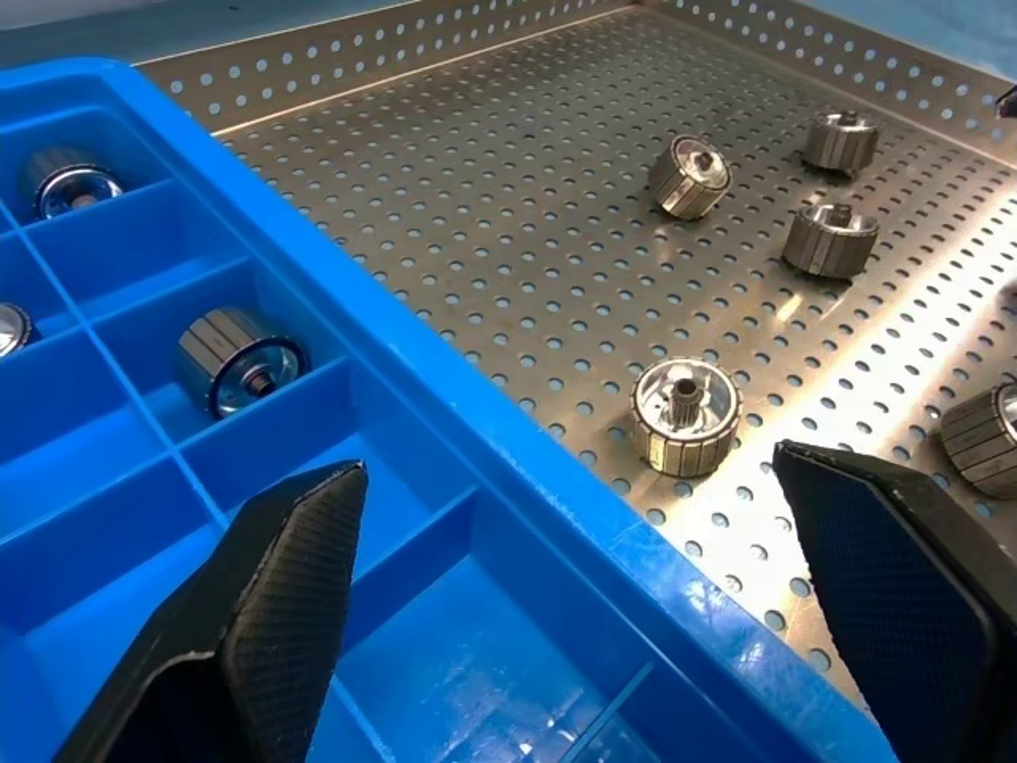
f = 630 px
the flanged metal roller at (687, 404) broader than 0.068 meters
No

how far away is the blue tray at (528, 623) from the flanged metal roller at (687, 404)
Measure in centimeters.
Approximately 8.7 centimeters

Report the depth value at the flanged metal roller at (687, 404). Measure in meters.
Approximately 0.206 meters

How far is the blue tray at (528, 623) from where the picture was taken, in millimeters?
Approximately 167 millimeters

